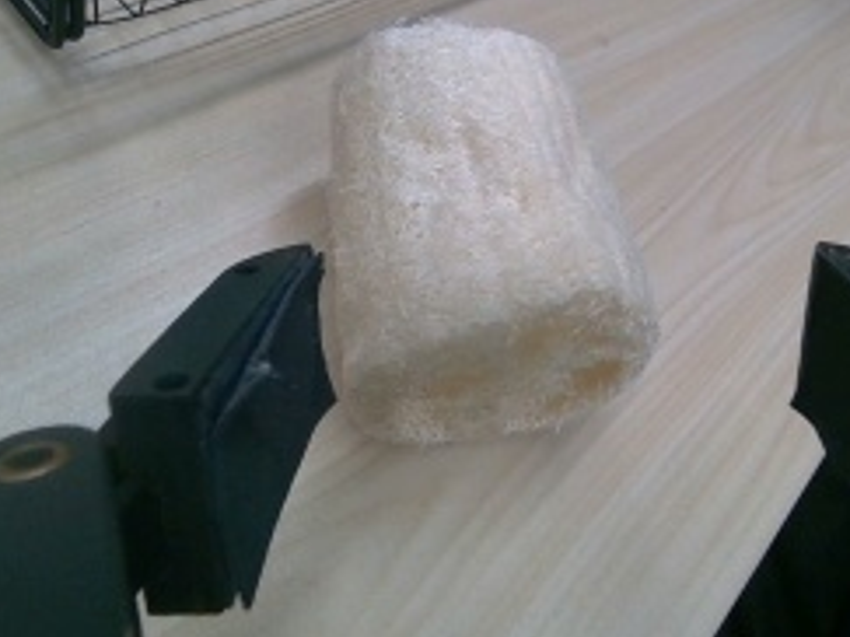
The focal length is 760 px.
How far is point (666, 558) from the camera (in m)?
0.186
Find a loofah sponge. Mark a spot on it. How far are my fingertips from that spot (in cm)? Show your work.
Where the fingertips would meet: pixel (554, 295), depth ≈ 11.4 cm
Loofah sponge: pixel (487, 309), depth ≈ 12.7 cm
Ahead = object depth − fingertip depth = 12.7 − 11.4 = 1.3 cm
Right of the fingertips ≈ -1.0 cm
Down from the fingertips ≈ 0.3 cm
Total distance = √(ahead² + right² + down²) = √(1.3² + (-1.0)² + 0.3²) = 1.7 cm
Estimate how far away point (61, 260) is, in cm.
16.0
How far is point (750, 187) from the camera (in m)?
0.279
